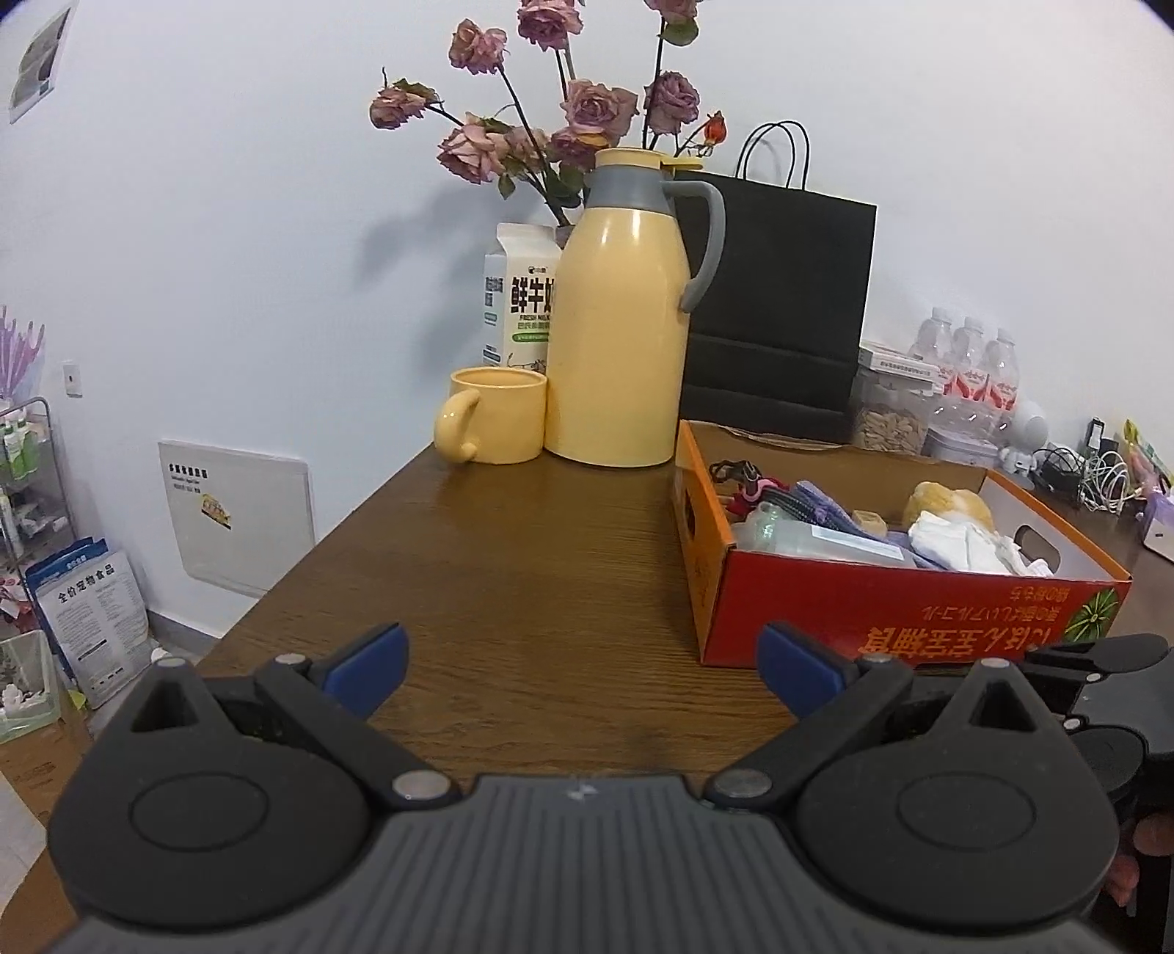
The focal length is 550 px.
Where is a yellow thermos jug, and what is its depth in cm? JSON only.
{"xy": [625, 293], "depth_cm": 47.1}
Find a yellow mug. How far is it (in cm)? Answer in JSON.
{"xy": [491, 419], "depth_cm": 49.7}
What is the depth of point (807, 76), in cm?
55.5
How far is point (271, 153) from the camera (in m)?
0.678
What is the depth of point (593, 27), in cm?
56.7
